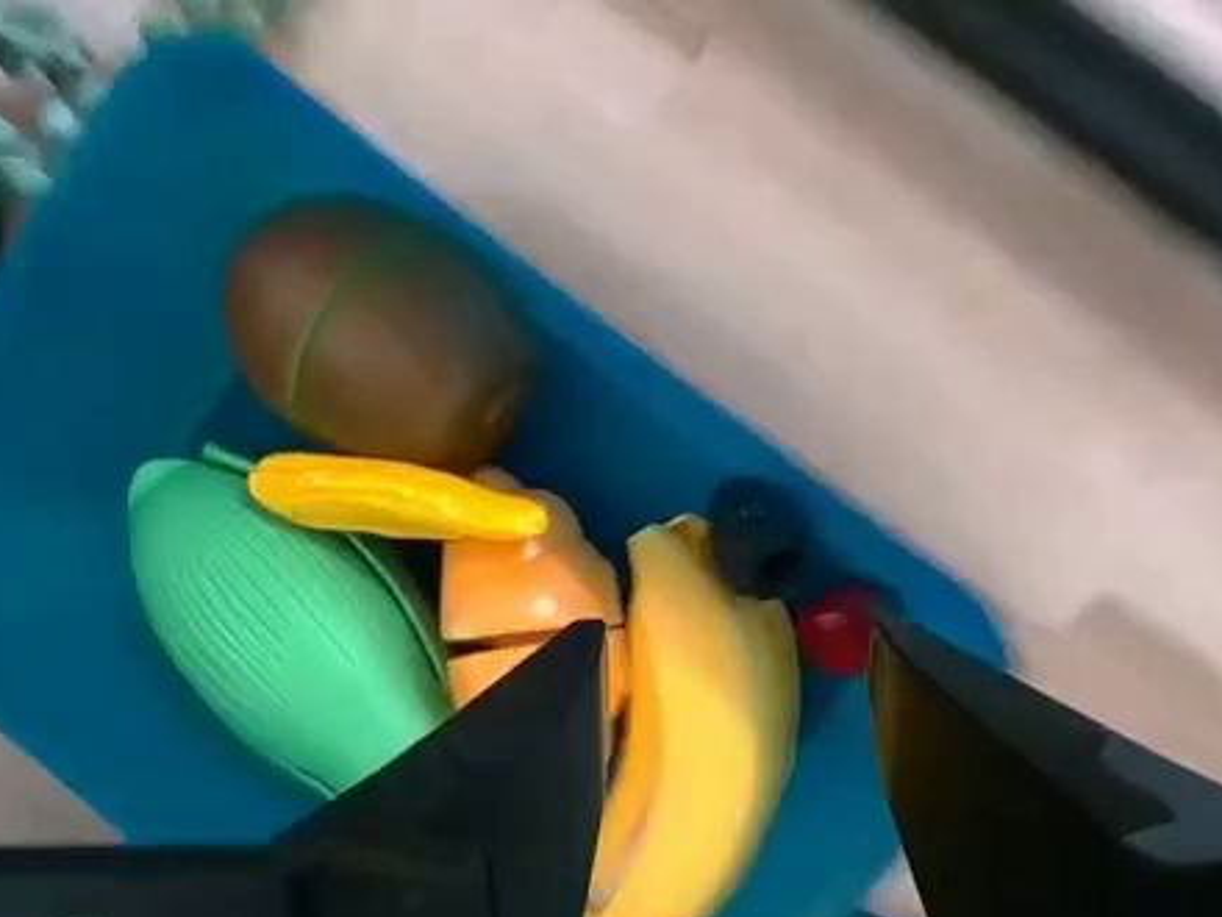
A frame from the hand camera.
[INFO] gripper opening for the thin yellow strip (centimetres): 1.5
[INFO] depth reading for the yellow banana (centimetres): 18.3
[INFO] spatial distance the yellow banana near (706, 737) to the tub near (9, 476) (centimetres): 15.4
